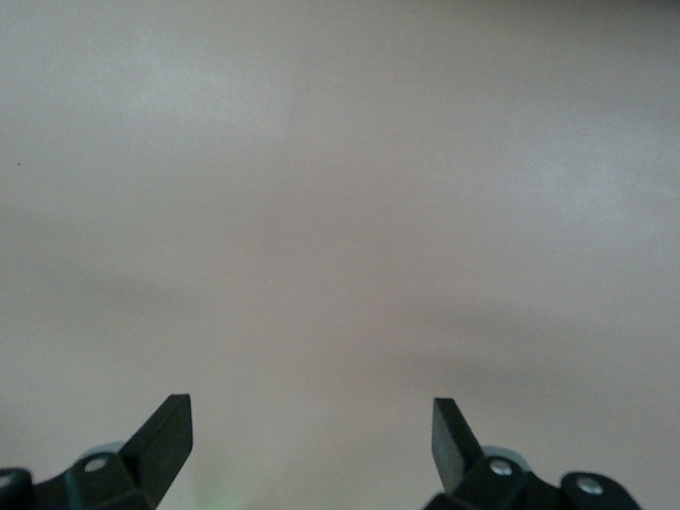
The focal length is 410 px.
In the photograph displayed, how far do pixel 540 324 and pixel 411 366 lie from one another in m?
0.186

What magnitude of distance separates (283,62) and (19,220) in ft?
1.379

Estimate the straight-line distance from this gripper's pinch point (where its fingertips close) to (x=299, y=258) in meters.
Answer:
0.402

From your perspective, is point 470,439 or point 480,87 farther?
point 480,87

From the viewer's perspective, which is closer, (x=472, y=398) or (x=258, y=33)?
(x=258, y=33)

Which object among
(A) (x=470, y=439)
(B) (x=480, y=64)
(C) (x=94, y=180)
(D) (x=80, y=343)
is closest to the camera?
(A) (x=470, y=439)

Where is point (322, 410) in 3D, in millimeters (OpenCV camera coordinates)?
(-30, 224, 598)

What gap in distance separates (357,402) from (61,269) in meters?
0.459

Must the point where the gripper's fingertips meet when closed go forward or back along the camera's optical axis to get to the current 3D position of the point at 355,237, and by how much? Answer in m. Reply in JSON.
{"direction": "forward", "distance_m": 0.388}

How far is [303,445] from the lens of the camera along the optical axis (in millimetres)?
608

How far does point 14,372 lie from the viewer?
23.65 inches

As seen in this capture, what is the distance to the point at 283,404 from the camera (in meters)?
0.598

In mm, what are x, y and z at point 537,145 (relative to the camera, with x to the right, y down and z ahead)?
(250, -143, 525)

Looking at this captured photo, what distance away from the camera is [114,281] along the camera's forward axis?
1.877ft

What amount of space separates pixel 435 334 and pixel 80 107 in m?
0.562

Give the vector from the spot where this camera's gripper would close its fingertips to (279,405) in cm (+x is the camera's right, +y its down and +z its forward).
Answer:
(-8.1, 15.7, 43.4)

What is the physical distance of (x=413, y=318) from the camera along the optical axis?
0.569 m

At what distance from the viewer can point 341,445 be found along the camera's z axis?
0.606m

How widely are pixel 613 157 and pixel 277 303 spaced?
0.482m

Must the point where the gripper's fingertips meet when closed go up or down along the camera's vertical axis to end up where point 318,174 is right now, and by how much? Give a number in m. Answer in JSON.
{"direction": "up", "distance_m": 0.167}

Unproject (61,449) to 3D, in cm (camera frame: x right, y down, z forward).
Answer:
(-43.0, 29.5, 62.2)

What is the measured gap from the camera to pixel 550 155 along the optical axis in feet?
1.728

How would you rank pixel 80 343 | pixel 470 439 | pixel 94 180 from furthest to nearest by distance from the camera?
1. pixel 80 343
2. pixel 94 180
3. pixel 470 439

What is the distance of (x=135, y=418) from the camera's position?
0.609 meters

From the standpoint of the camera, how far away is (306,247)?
556 millimetres

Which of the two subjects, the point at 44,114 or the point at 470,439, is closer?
the point at 470,439

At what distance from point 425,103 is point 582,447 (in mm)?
538
